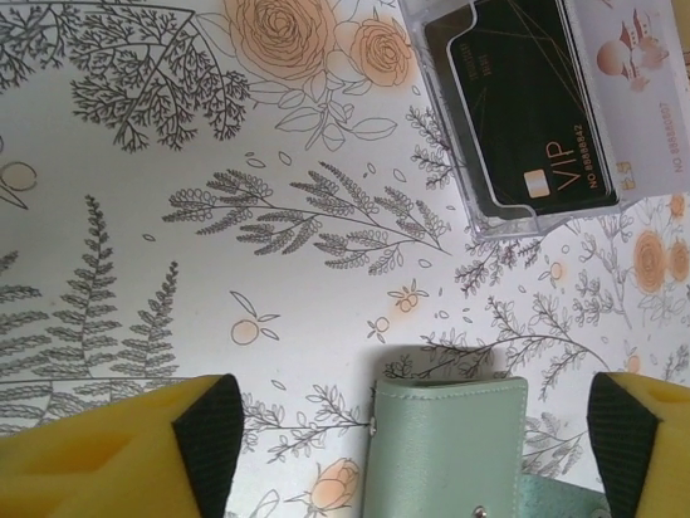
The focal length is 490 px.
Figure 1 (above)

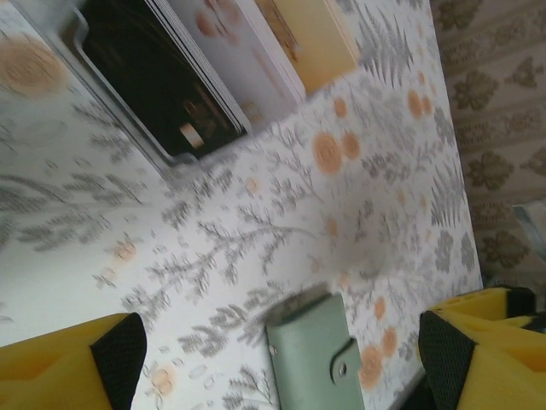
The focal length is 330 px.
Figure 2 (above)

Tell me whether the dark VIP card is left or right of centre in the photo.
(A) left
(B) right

(A) left

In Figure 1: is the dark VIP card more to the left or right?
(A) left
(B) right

(B) right

